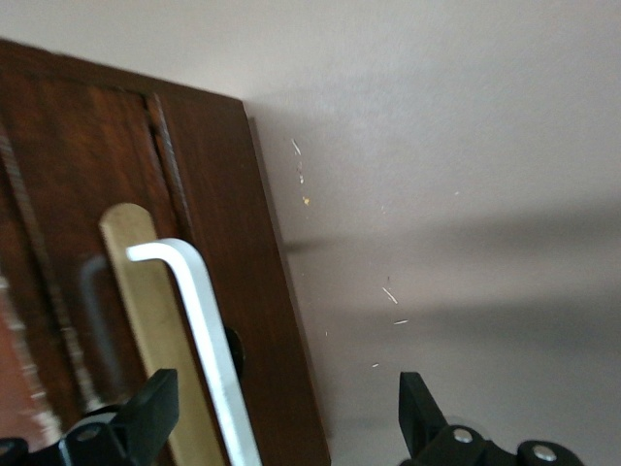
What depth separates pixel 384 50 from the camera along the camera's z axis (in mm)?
269

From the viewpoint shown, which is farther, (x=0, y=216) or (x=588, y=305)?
(x=588, y=305)

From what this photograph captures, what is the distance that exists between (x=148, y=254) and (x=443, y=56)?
228 millimetres

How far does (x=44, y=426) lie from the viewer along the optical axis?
0.141m

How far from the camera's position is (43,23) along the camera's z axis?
14.43 inches

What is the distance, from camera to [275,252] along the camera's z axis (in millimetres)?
316

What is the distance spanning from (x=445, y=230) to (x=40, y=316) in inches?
9.76

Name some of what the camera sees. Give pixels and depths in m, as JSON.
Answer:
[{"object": "handle bar", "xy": [198, 311], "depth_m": 0.172}]

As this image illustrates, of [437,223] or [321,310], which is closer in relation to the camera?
[437,223]

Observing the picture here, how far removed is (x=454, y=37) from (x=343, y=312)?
8.76 inches

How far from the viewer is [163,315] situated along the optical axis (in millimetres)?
180

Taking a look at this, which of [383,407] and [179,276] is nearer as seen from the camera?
[179,276]

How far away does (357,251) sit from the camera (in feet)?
1.007

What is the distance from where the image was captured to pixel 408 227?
0.289m

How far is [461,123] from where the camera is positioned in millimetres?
262

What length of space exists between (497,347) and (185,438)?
0.229 m

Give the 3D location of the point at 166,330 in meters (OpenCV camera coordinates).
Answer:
(-0.071, 0.045, 0.180)

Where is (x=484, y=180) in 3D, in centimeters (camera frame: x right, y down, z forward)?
(12.1, -4.0, 26.4)
